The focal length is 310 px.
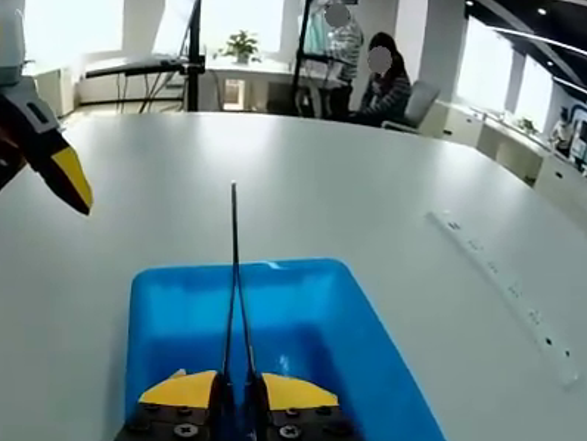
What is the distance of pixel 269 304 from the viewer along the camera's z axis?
0.182 metres

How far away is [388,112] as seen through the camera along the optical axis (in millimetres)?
1918

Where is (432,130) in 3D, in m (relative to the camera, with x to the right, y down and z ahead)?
(1.677, -1.056, 3.332)

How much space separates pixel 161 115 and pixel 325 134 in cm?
35.8

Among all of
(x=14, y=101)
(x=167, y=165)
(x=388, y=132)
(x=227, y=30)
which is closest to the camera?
(x=14, y=101)

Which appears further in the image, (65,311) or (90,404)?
(65,311)

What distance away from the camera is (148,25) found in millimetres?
3119

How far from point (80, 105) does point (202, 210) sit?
4.512 metres

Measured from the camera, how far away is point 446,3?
9.432 feet

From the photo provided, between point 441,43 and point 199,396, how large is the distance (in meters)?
4.310

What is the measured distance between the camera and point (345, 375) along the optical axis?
6.36 inches

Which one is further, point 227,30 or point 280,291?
point 227,30

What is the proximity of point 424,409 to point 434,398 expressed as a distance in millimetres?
78

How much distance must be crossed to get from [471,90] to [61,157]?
5.022 meters

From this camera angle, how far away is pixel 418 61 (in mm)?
3264

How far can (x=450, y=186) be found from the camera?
517mm

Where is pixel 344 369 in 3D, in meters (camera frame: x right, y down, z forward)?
(0.032, 0.085, 0.164)

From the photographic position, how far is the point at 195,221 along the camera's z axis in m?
0.288

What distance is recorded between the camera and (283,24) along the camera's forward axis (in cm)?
344.5

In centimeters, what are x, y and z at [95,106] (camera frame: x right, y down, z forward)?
(-260.0, -159.4, 338.6)

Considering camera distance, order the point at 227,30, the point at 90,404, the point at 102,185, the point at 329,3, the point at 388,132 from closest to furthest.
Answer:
1. the point at 90,404
2. the point at 102,185
3. the point at 388,132
4. the point at 329,3
5. the point at 227,30

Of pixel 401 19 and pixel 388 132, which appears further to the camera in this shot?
pixel 401 19

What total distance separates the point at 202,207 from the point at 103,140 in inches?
11.58
